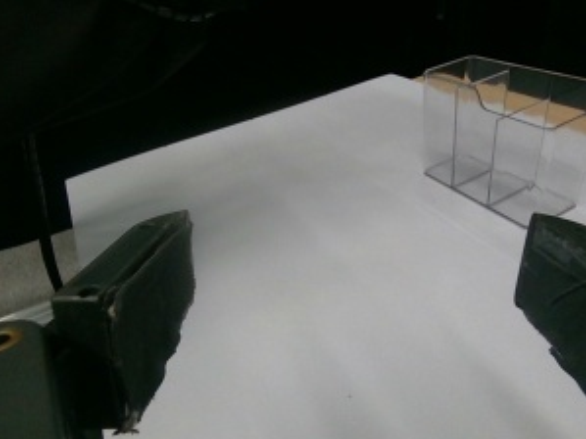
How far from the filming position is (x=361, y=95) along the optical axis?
0.62 m

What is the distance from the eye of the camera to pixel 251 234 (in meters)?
0.38

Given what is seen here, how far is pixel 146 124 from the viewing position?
4.033 ft

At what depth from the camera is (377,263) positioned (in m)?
0.32

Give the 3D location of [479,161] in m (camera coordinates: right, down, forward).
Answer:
(0.152, -0.047, 0.340)

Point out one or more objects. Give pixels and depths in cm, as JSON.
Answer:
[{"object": "box", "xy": [510, 142], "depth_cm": 30.4}]

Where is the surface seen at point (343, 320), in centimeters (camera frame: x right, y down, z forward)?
(3.4, 6.7, 28.3)

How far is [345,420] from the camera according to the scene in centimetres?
22.7

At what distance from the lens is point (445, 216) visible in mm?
355

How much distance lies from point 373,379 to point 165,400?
12.4 centimetres

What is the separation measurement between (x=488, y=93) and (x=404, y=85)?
0.29 metres

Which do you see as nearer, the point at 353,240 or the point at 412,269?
the point at 412,269

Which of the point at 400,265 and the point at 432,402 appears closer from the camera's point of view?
the point at 432,402

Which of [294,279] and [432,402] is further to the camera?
[294,279]

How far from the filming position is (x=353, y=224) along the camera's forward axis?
1.208ft

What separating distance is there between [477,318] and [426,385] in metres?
0.06

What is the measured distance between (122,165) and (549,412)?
0.51 m

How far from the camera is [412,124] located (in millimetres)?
515
